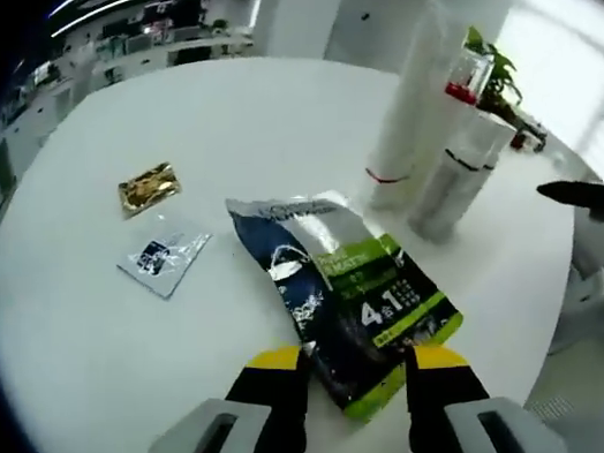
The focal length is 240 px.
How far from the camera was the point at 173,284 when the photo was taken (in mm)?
144

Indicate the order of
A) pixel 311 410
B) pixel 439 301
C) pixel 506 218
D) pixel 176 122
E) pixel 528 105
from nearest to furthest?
pixel 311 410 → pixel 439 301 → pixel 506 218 → pixel 176 122 → pixel 528 105

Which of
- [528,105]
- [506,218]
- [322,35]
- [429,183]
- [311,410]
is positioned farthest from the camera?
[322,35]

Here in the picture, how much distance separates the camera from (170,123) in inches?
12.14

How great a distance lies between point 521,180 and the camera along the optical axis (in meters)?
0.391

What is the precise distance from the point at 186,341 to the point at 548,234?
497 mm

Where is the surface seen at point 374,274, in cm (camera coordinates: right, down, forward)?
(5.0, 3.4, 16.2)

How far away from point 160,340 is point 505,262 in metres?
0.313

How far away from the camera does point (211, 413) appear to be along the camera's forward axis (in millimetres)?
57

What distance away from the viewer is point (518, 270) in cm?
18.5

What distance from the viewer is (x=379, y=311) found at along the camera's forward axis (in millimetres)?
143

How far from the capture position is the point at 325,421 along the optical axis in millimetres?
97

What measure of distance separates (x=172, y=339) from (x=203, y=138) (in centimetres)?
24.0

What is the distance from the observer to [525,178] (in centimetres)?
41.1

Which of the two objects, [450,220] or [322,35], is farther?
[322,35]

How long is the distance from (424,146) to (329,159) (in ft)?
0.385

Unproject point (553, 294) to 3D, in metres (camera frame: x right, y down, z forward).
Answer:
(0.292, 0.077, 0.162)

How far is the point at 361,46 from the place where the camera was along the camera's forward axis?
2356 mm

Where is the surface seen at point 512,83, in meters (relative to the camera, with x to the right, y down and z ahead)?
(0.761, -0.590, 0.551)

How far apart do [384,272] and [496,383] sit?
0.407ft

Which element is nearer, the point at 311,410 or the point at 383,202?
the point at 311,410

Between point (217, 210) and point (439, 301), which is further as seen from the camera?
point (217, 210)

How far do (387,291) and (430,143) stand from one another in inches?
5.04
